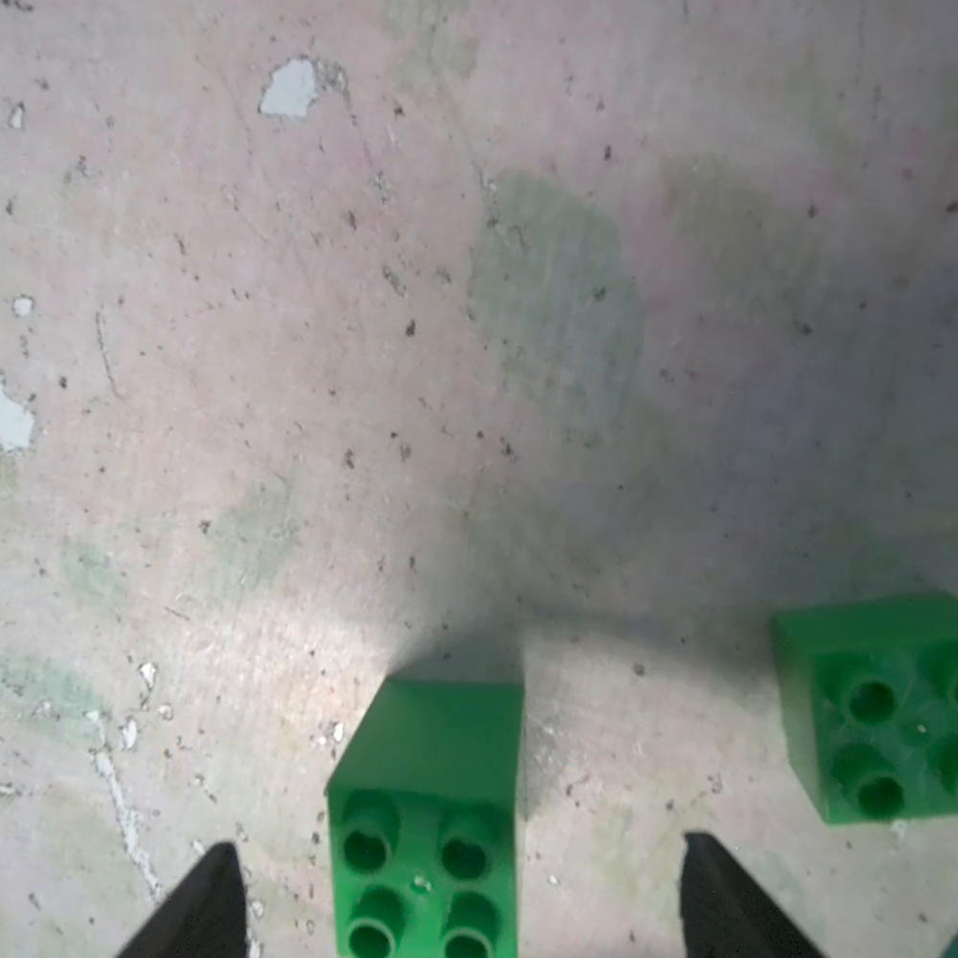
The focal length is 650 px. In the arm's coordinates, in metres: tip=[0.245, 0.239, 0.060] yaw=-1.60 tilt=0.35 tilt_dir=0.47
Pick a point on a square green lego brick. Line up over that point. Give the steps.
Square green lego brick: at (431, 857)
Going straight down, the gripper lands at: (462, 811)
Error right in the picture ~ -0.006 m
Error up in the picture ~ -0.008 m
Picture right, in the arm's axes = (cos(yaw), sin(yaw)) = (cos(-1.60), sin(-1.60)) = (-0.029, -1.000)
Picture up, in the arm's axes = (-sin(yaw), cos(yaw)) = (1.000, -0.029)
Move = error right * picture right + error up * picture up = -0.006 * (-0.029, -1.000) + (-0.008) * (1.000, -0.029) = (-0.008, 0.006) m
Goal = tip + move = (0.245, 0.239) + (-0.008, 0.006) = (0.237, 0.245) m
Length of the move = sqrt((-0.008)**2 + 0.006**2) = 0.010 m
Lined up before moving (within 0.02 m)? 0.010 < 0.02, so yes
